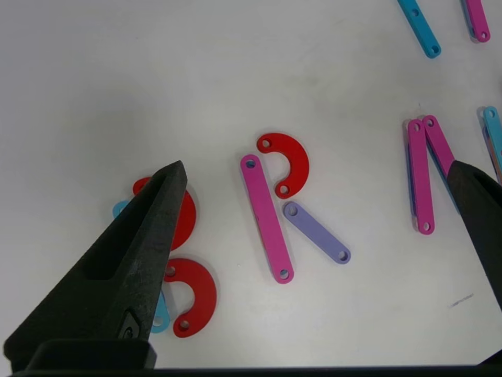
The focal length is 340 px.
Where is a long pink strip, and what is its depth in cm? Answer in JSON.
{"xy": [420, 186], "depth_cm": 37.6}
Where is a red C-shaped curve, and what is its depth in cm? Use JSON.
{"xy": [278, 143], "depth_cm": 34.9}
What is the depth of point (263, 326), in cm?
32.9
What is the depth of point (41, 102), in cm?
30.4
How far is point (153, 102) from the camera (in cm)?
32.8
